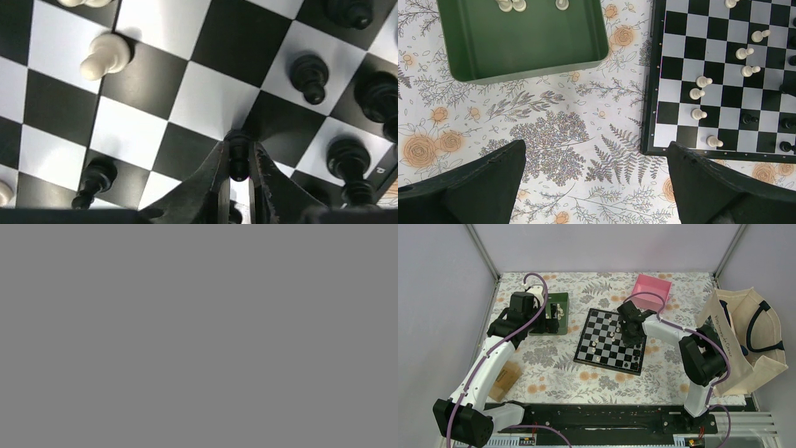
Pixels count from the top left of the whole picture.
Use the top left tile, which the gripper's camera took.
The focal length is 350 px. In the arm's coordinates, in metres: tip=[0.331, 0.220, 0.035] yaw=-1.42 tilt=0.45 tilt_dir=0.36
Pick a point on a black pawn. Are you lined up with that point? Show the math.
Black pawn: pixel (238, 156)
Spot straight below the gripper: (237, 152)
Offset right in the picture: about 0.001 m
Offset up in the picture: about 0.000 m
Picture right, in the arm's axes = (cos(yaw), sin(yaw)) = (cos(-1.42), sin(-1.42)) = (0.150, -0.989)
Picture up, in the arm's axes = (-sin(yaw), cos(yaw)) = (0.989, 0.150)
Move = offset right * picture right + offset up * picture up = 0.001 * (0.150, -0.989) + 0.000 * (0.989, 0.150) = (0.000, -0.001) m
Goal = tip + move = (0.331, 0.220) + (0.000, -0.001) = (0.331, 0.219) m
Distance to move = sqrt(0.000^2 + (-0.001)^2) = 0.001 m
Lined up (within 0.02 m)? 0.001 < 0.02, so yes
